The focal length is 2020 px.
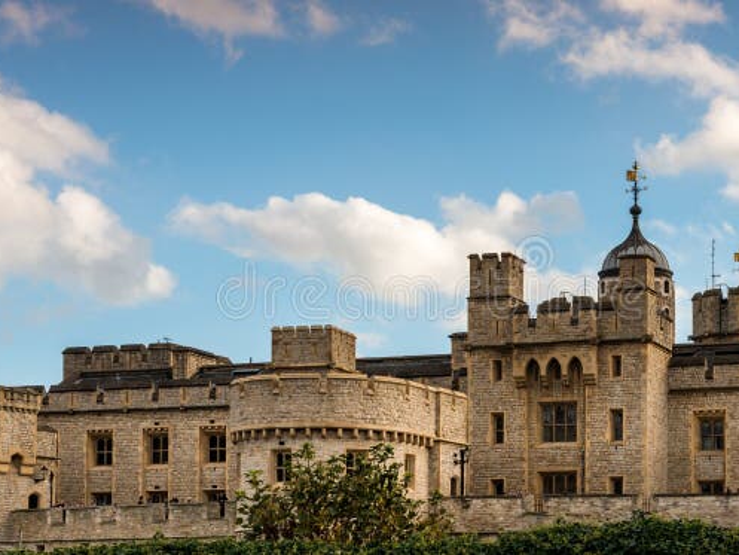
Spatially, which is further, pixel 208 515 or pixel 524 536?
pixel 208 515

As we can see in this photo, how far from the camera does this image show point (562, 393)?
7566cm

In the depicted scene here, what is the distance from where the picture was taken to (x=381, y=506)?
63934mm

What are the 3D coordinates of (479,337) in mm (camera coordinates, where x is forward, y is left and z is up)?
(76899, -4193, -2268)

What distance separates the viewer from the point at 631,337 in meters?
74.6

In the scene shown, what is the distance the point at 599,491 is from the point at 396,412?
9995mm

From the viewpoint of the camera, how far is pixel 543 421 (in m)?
76.1

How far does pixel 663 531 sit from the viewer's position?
190 feet

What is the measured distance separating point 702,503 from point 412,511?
9.71m

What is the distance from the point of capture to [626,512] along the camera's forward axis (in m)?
66.9

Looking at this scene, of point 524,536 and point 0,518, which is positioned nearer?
point 524,536

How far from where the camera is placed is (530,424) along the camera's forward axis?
76.0m

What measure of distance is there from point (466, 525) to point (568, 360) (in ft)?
31.3

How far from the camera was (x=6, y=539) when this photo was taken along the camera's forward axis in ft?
244

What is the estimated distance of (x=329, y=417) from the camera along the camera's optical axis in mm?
66715

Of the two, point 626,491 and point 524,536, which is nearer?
point 524,536

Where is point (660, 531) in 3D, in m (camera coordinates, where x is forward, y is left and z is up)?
(57.86, -8.38, -7.32)

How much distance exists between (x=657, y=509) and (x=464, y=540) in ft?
32.0

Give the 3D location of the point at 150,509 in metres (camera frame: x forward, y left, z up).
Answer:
(71.26, 7.67, -8.15)

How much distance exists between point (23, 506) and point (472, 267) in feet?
63.3

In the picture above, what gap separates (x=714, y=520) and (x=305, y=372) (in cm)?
1714
